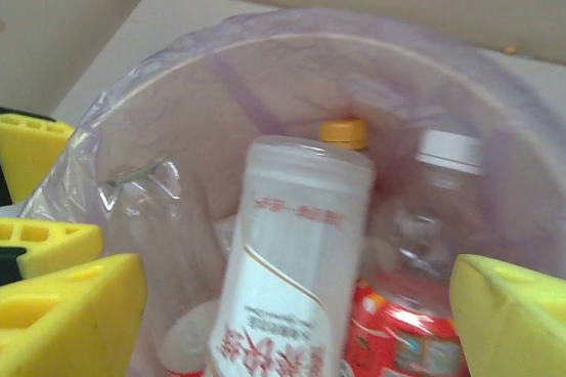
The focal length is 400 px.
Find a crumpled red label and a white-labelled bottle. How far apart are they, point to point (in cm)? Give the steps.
Crumpled red label: at (402, 340), depth ≈ 18.1 cm
White-labelled bottle: at (295, 244), depth ≈ 18.4 cm
Difference across the image ≈ 6.5 cm
Depth difference = 18.4 − 18.1 = 0.3 cm
Total distance = √(difference across the image² + depth difference²) = √(6.5² + 0.3²) = 6.5 cm
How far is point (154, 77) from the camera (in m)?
0.23
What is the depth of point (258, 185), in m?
0.20
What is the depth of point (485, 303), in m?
0.08
